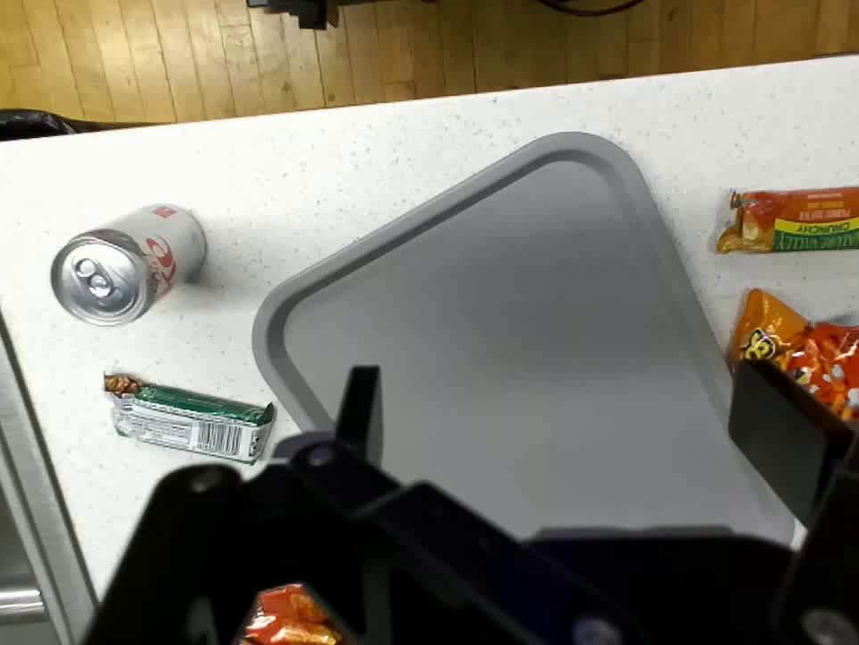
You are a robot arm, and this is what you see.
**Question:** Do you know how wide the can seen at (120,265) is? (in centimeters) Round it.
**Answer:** 6

